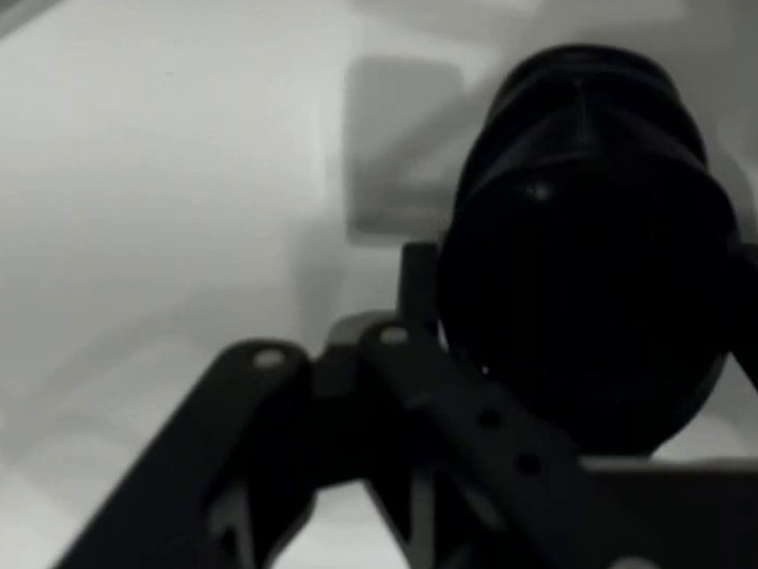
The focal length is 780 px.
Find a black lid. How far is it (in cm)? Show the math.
Pixel: (591, 209)
Edge pixels: (448, 228), (726, 268)
Size in the image = sqrt((726 - 448)^2 + (268 - 228)^2) = 281 px
Real size: about 5.0 cm
Distance from the camera = focal length * real size / size in the image = 780 * 5.0 / 281 = 13.9 cm
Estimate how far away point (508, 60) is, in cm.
16.1
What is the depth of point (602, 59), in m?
0.155
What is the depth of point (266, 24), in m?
0.162
